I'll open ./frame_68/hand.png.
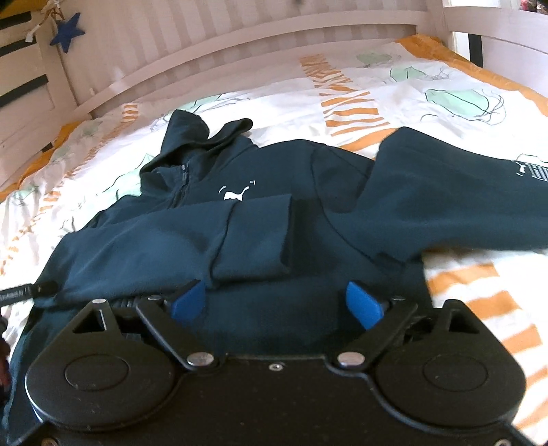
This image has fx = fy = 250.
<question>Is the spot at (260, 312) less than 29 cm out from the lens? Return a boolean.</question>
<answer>true</answer>
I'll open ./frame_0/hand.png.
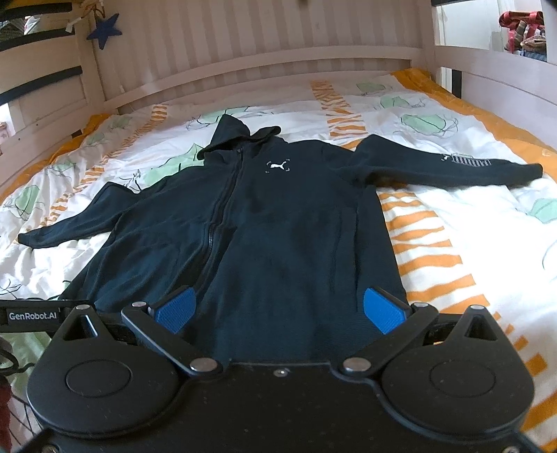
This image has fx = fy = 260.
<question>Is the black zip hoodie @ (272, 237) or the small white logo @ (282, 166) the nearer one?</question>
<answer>the black zip hoodie</answer>
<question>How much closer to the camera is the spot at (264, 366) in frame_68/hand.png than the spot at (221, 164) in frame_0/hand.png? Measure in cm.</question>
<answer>46.4 cm</answer>
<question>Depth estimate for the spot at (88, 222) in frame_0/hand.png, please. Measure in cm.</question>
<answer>41.3 cm</answer>
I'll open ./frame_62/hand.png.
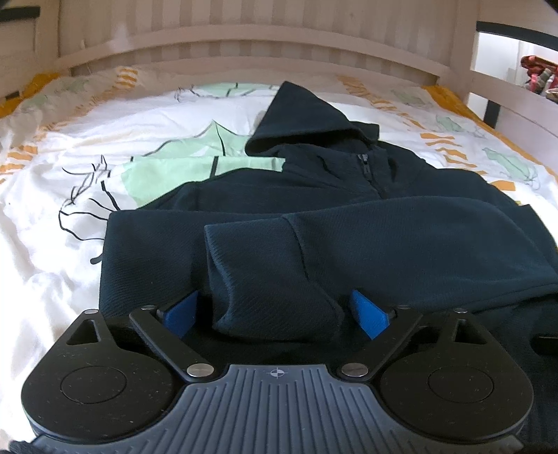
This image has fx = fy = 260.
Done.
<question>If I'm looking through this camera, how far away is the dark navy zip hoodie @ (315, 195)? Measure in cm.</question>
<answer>22.0 cm</answer>
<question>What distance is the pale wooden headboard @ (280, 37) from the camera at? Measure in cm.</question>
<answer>79.8 cm</answer>
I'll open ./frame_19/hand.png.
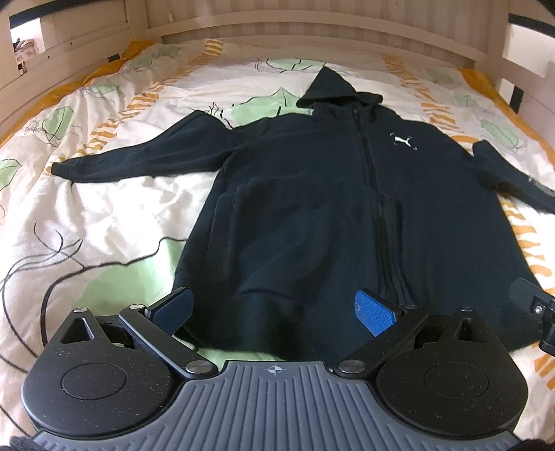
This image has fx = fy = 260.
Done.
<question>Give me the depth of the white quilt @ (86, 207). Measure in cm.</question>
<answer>31.0 cm</answer>
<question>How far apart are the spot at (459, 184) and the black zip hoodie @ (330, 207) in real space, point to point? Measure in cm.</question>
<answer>22.5 cm</answer>
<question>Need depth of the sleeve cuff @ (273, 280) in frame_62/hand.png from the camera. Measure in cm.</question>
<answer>12.2 cm</answer>
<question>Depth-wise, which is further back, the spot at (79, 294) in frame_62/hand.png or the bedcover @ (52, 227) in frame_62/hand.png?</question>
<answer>the bedcover @ (52, 227) in frame_62/hand.png</answer>
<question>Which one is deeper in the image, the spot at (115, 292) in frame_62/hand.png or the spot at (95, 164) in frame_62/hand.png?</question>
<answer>the spot at (95, 164) in frame_62/hand.png</answer>
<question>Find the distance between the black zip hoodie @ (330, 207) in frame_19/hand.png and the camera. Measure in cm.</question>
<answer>29.0 cm</answer>
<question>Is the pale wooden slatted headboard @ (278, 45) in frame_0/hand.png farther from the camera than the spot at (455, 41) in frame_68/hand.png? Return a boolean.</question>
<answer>true</answer>
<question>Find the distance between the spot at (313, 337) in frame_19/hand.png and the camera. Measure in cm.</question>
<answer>18.6 cm</answer>
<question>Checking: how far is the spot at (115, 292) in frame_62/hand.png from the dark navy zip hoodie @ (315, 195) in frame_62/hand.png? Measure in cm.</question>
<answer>16.8 cm</answer>
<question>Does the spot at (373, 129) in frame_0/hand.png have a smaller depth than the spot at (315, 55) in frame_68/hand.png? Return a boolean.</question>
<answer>true</answer>
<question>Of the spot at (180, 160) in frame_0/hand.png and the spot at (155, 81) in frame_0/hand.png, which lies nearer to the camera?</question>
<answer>the spot at (180, 160) in frame_0/hand.png</answer>
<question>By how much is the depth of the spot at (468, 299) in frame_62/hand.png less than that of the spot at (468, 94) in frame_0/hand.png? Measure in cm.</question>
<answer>60.6 cm</answer>
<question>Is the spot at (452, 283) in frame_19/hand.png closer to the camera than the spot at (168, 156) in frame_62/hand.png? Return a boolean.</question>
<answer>true</answer>
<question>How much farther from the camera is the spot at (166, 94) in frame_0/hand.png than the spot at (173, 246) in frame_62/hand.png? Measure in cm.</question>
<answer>103.3 cm</answer>
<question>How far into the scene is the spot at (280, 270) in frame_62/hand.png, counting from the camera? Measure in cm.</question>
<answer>12.7 cm</answer>
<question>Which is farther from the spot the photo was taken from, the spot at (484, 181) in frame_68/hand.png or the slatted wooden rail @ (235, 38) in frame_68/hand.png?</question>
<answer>the slatted wooden rail @ (235, 38) in frame_68/hand.png</answer>
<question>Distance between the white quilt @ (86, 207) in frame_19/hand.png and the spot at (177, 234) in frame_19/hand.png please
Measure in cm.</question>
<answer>18.7 cm</answer>
